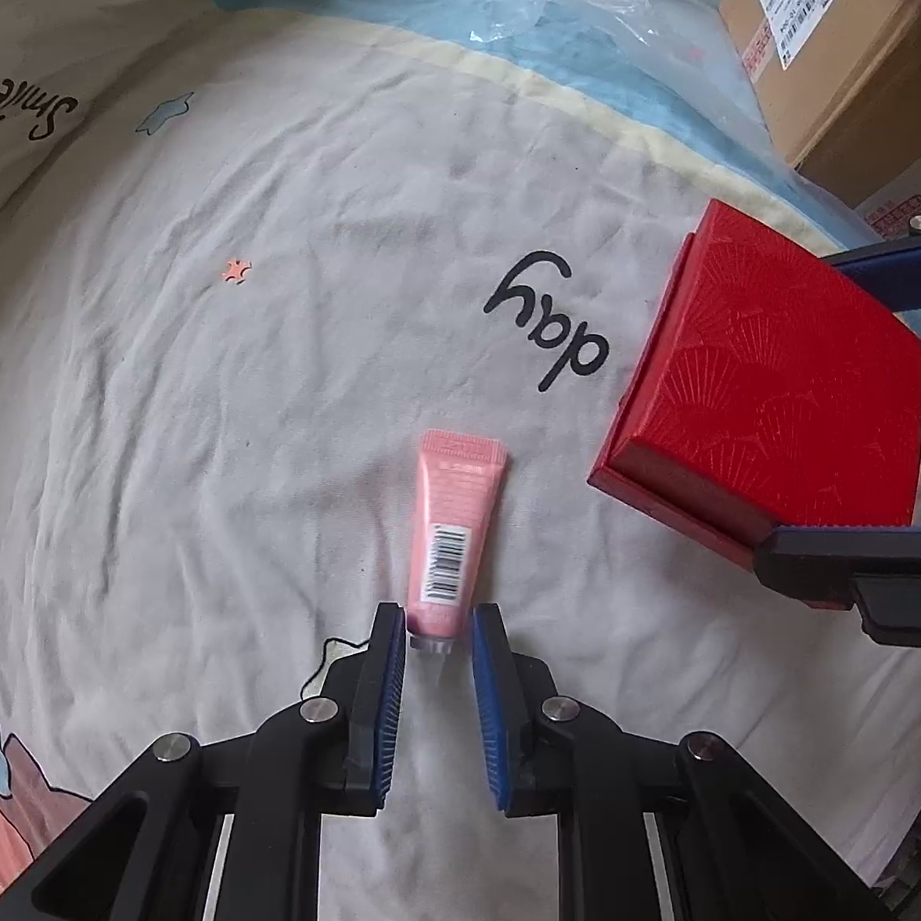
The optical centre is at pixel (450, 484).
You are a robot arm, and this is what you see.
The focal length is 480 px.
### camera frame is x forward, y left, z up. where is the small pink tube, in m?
(0.151, -0.008, 0.009)

